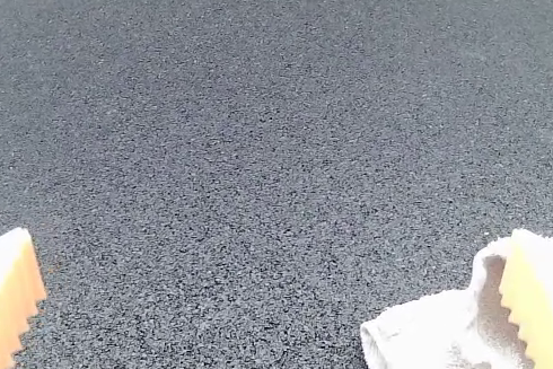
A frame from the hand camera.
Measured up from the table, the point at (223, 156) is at 0 inches.
